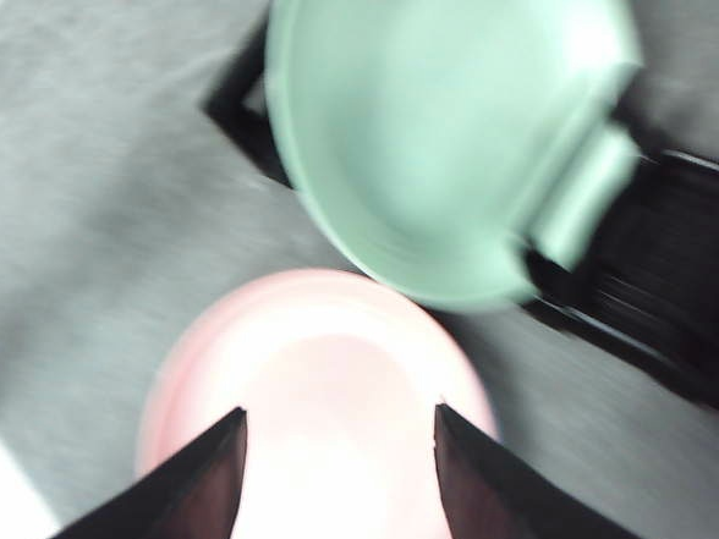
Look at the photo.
1. How far must the arm move sideways so the gripper is aligned with the pink plate seen at (317, 417) in inches?
left: 0.5 inches
2. Tell me the along-axis distance from the gripper's tips to the pink plate seen at (317, 417). Answer in inches.
approximately 6.9 inches
